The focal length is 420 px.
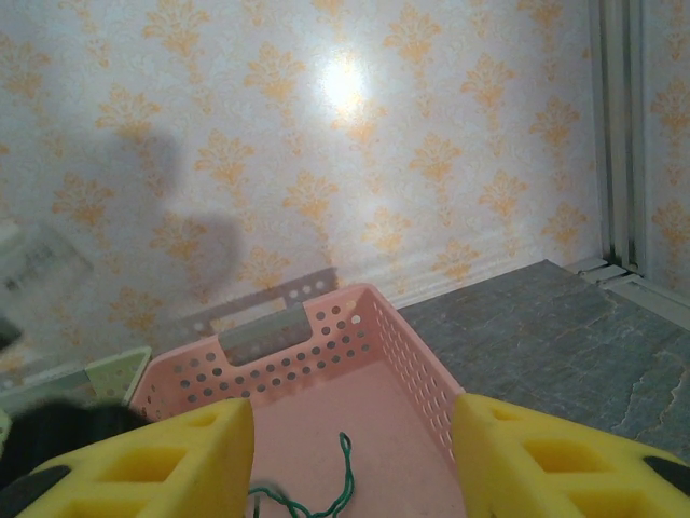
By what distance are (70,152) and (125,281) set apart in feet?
0.442

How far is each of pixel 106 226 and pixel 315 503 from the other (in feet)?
1.067

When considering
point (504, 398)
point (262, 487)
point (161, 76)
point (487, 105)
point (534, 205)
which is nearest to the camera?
point (262, 487)

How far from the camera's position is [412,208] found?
470mm

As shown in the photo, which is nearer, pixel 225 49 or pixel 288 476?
pixel 288 476

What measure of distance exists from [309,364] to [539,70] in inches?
15.24

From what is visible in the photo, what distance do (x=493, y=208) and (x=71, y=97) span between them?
1.451ft

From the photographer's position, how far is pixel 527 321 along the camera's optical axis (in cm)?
41.1

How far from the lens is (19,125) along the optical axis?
0.379 metres

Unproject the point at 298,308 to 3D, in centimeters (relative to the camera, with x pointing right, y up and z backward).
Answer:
(-4.6, -4.7, -37.9)

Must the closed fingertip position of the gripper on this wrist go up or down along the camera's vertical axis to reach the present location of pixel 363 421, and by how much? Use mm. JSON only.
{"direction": "down", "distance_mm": 99}

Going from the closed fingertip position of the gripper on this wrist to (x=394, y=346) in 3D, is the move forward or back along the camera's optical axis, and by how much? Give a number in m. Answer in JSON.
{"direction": "forward", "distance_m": 0.251}

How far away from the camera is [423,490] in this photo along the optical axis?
0.887ft

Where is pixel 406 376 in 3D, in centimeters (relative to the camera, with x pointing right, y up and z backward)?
(4.5, -9.3, -32.7)

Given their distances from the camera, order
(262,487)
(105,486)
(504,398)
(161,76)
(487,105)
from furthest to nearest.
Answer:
(487,105) > (161,76) > (504,398) > (262,487) > (105,486)

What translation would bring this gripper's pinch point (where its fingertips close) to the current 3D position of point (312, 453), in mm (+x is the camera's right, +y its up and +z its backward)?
(-29, -117, -230)

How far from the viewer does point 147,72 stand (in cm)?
38.4

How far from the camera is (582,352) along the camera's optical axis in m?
0.352

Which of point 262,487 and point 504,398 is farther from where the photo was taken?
point 504,398

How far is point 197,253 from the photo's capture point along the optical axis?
1.455 ft

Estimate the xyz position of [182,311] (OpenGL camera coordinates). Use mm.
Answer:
(-182, -61, -459)

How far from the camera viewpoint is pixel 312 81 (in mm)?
412

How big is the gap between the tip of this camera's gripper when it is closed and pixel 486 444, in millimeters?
32

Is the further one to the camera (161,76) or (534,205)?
(534,205)

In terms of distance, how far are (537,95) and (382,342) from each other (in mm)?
316

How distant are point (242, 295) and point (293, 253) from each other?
0.074 m

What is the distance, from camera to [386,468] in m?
0.293
